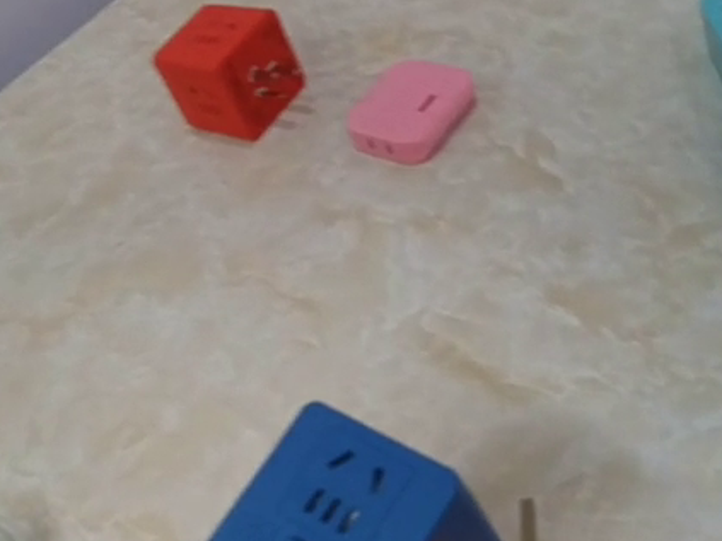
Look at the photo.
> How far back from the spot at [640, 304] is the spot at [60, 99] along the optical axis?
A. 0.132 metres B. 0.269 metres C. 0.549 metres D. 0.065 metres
B
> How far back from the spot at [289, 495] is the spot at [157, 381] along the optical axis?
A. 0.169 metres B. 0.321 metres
A
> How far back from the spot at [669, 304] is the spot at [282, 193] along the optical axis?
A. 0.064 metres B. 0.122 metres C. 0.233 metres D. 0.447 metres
B
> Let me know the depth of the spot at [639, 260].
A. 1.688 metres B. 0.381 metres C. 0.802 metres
B
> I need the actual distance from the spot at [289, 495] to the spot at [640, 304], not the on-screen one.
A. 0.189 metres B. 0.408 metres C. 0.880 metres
A
